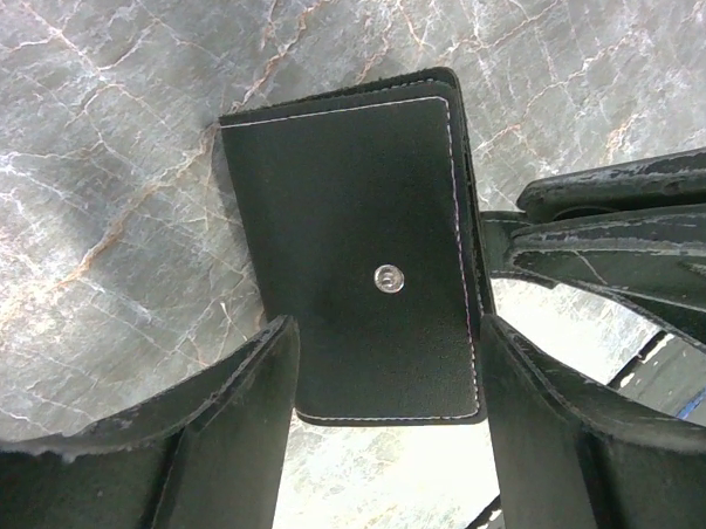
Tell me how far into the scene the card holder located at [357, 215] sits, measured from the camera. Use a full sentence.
From the look of it, the card holder located at [357, 215] is 14.2cm from the camera.
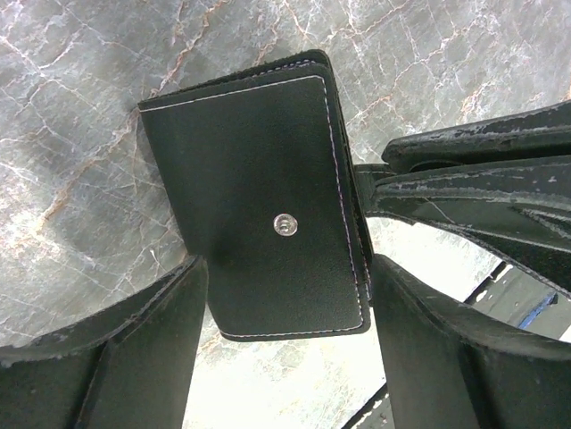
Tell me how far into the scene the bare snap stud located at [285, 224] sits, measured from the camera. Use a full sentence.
From the look of it, the bare snap stud located at [285, 224] is 13.8cm from the camera.
